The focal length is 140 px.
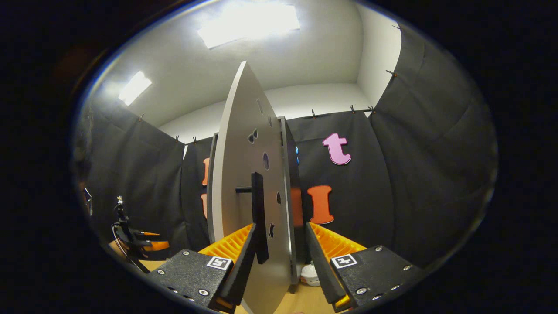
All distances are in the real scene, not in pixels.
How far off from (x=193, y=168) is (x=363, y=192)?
5.015 ft

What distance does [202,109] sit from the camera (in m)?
2.233

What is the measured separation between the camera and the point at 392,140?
0.755 metres

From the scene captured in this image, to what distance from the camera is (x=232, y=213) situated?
0.164 m

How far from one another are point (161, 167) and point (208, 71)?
171.7 cm

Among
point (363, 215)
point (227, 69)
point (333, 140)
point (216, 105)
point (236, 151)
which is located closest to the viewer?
point (236, 151)

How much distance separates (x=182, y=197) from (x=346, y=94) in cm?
281.9

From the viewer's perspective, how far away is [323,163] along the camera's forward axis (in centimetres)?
100.9

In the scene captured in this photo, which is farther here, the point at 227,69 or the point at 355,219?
the point at 227,69

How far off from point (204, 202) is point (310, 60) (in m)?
2.525

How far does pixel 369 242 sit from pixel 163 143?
2276 millimetres

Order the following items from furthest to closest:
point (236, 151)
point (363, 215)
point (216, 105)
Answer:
point (216, 105) → point (363, 215) → point (236, 151)

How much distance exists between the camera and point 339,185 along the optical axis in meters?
0.909

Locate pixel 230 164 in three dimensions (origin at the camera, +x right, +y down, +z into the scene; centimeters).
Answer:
(-7.0, 0.7, 18.9)

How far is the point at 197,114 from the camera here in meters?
2.218

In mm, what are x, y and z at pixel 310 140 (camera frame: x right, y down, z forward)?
(249, -189, 1116)

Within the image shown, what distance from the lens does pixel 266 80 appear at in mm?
2029

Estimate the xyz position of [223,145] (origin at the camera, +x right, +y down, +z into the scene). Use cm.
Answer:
(-8.0, -2.5, 18.3)

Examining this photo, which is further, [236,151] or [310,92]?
[310,92]

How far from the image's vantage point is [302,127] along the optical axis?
3.917 ft

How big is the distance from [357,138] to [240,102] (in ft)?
3.394

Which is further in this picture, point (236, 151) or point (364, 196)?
point (364, 196)

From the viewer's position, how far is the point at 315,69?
1.810 metres
